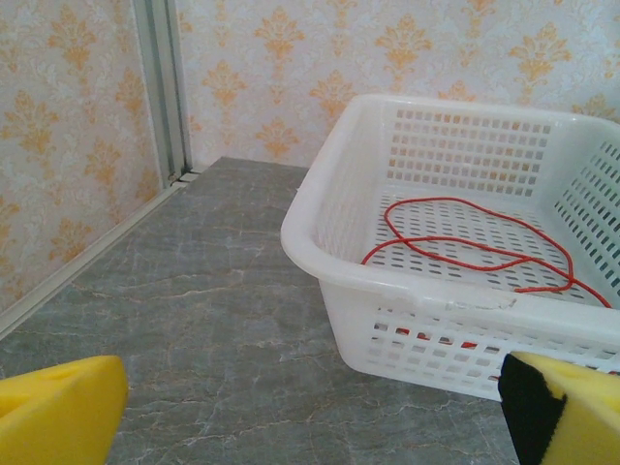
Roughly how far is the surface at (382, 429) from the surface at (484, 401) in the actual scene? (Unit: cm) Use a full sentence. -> The actual distance between the surface at (382, 429) and the surface at (484, 401) is close to 6.6 centimetres.
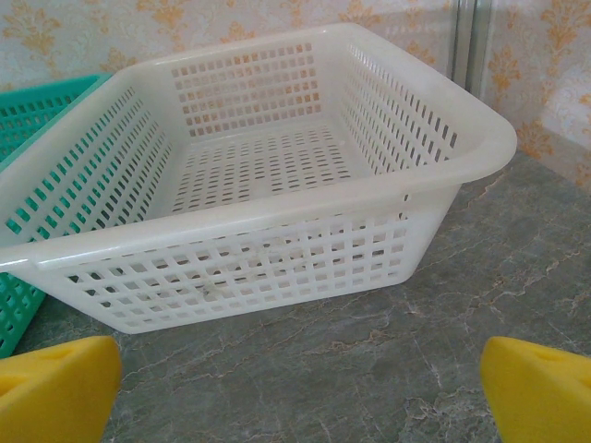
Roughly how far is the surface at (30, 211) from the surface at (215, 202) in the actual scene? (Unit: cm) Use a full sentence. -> The actual distance between the surface at (30, 211) and the surface at (215, 202) is close to 15.0 centimetres.
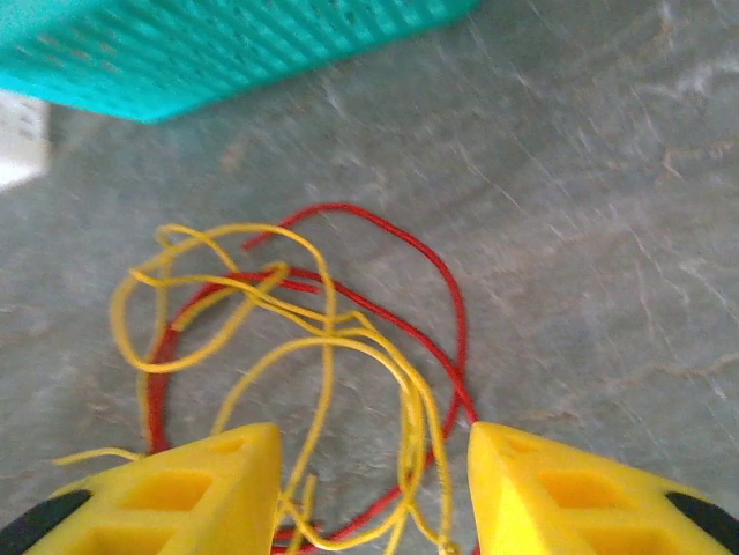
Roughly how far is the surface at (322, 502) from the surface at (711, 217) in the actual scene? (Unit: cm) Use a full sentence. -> The actual distance between the surface at (322, 502) and the surface at (711, 217) is close to 17.9 centimetres.
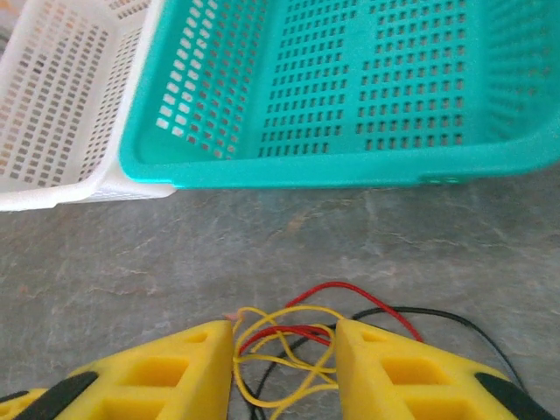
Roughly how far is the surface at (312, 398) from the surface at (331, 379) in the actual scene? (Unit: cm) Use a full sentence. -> The actual distance between the surface at (312, 398) and the surface at (331, 379) is close to 1.9 centimetres.
